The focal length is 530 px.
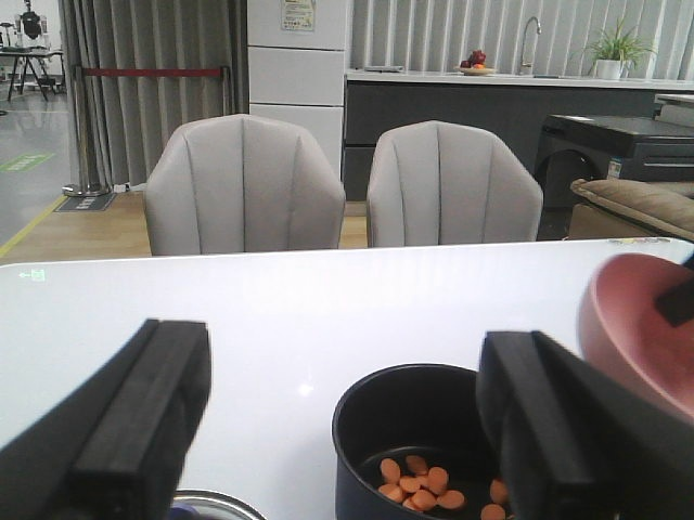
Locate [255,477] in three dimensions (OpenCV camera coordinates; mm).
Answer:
(-78, 204, 453)

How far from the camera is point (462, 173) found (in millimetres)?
1430

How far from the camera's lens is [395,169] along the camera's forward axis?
1.365 meters

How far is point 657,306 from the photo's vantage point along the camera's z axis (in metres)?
0.373

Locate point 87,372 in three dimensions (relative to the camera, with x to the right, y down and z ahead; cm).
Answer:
(-28.4, 14.9, 58.4)

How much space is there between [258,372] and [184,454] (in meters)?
0.526

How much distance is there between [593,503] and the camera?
2.86 inches

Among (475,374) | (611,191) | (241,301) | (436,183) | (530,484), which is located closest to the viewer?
(530,484)

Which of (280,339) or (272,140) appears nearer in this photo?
(280,339)

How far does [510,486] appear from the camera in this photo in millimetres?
89

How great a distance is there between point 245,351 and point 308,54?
103.66 inches

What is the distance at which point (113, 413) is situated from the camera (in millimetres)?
78

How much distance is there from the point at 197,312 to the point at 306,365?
0.193 m

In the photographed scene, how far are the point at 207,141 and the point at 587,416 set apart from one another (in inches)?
52.27

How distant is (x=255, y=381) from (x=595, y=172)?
1.836 m

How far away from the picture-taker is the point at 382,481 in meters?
0.450

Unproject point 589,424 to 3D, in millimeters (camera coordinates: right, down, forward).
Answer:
(36, 28, 79)

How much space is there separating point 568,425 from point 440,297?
73.0cm

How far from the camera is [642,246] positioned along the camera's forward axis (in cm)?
104.8

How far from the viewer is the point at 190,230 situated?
129.2 centimetres

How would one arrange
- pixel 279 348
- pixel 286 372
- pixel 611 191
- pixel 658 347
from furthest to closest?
pixel 611 191, pixel 279 348, pixel 286 372, pixel 658 347

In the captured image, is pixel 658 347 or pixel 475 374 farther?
pixel 475 374
